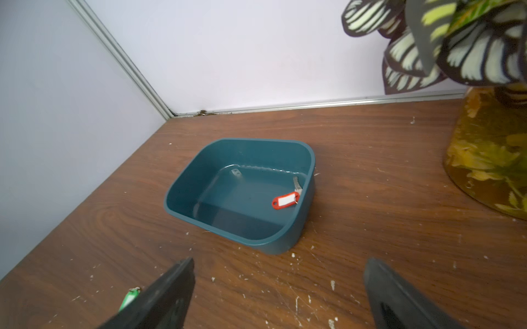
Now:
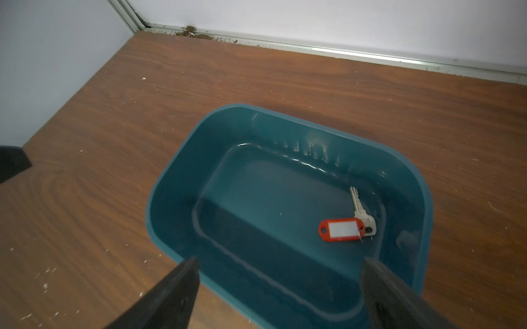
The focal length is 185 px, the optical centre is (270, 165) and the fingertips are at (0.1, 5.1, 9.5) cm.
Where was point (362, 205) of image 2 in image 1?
[299, 185]
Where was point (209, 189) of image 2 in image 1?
[205, 196]
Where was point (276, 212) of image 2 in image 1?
[247, 200]
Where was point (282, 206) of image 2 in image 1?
[251, 196]
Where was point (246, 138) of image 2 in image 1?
[231, 161]
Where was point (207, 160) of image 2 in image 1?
[204, 177]
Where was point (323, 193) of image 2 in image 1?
[277, 183]
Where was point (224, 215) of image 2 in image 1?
[214, 209]
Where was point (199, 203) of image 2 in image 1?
[197, 205]
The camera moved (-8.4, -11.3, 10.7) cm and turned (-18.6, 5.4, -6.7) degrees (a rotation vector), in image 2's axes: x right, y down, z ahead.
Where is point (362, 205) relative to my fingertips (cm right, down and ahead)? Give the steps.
In image 1: (299, 185)
Lens distortion: small
Corrected for the turn = (299, 185) rotated by (18.6, -5.4, 6.7) degrees = (283, 127)
Disparity in x = 283 - 362 = -79 px
Pixels from centre = 283 - 270 = 13 px
Depth = (focal length * move right - pixels from centre * move ahead) / disparity = (185 * (-8.4) - 13 * 10.7) / (-79) = (-1554 - 139.1) / (-79) = -1693.1 / (-79) = 21.4 cm
Right of the camera ~ 10.6 cm
Down from the camera ~ 4.3 cm
From the fingertips = (right, down, depth) - fingertips = (10.6, 4.3, 21.4) - (0.1, 5.1, 9.5) = (10.5, -0.8, 11.9) cm
Would closing now pinch that exact spot? no
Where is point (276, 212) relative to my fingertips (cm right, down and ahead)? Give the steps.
In image 1: (247, 200)
Lens distortion: small
Corrected for the turn = (247, 200) rotated by (18.6, -5.4, 6.7) degrees = (229, 136)
Disparity in y = 136 - 212 = -76 px
Pixels from centre = 136 - 165 = -29 px
Depth = (focal length * move down - pixels from centre * move ahead) / disparity = (185 * (-11.3) - (-29) * 10.7) / (-76) = (-2090.5 - (-310.3)) / (-76) = -1780.2 / (-76) = 23.4 cm
Right of the camera ~ 0.7 cm
Down from the camera ~ 5.5 cm
From the fingertips = (right, down, depth) - fingertips = (0.7, 5.5, 23.4) - (0.1, 5.1, 9.5) = (0.6, 0.4, 13.9) cm
Would closing now pinch that exact spot? no
